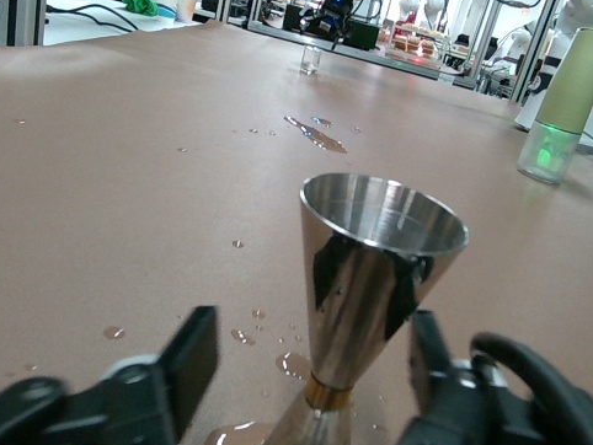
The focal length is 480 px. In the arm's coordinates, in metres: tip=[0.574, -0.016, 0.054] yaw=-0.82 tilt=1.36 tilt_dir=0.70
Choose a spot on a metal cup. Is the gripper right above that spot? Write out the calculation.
Metal cup: pixel (380, 275)
Where the gripper would land: (313, 343)
Gap right in the picture ~ 0.012 m
Gap up in the picture ~ -0.019 m (measured parallel to the ground, though from here the point appears above the landing spot)
Picture right, in the arm's axes = (cos(yaw), sin(yaw)) = (cos(-0.82), sin(-0.82)) = (0.682, -0.731)
Picture up, in the arm's axes = (-sin(yaw), cos(yaw)) = (0.731, 0.682)
Move = gap right * picture right + gap up * picture up = 0.012 * (0.682, -0.731) + (-0.019) * (0.731, 0.682) = (-0.006, -0.022) m
Target = tip + move = (0.574, -0.016) + (-0.006, -0.022) = (0.568, -0.038) m
Length of the move = sqrt((-0.006)**2 + (-0.022)**2) = 0.023 m
Lined up (within 0.02 m)? 0.023 >= 0.02, so no
